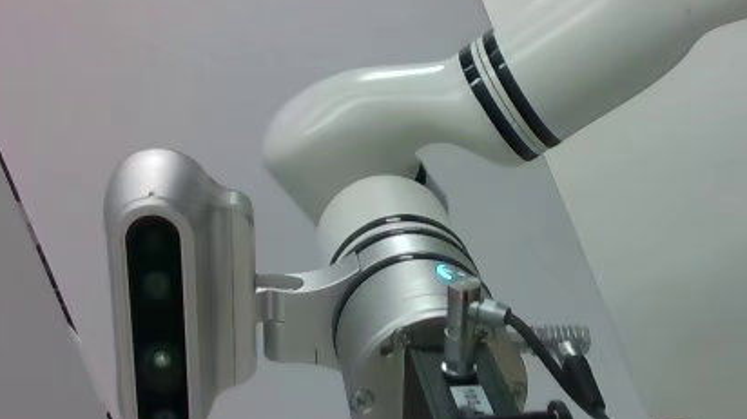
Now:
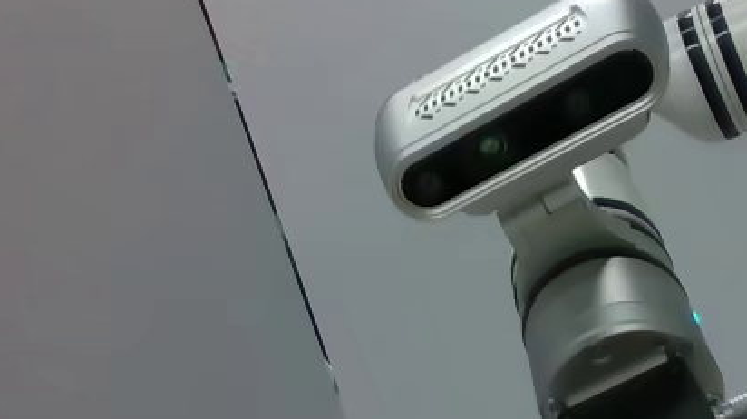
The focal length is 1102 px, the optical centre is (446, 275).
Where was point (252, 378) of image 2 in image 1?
[1, 392]
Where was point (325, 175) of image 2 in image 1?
[77, 165]
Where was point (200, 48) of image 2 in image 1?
out of view
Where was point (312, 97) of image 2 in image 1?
[58, 81]
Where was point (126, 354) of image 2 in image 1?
out of view
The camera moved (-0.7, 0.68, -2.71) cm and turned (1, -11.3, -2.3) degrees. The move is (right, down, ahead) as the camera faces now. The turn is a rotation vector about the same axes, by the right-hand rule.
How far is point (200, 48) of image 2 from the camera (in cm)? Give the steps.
In image 1: out of view, so can't triangulate
Depth ≈ 95.0 cm
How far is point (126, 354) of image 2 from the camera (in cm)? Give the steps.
In image 1: out of view, so can't triangulate
Depth ≈ 71.9 cm
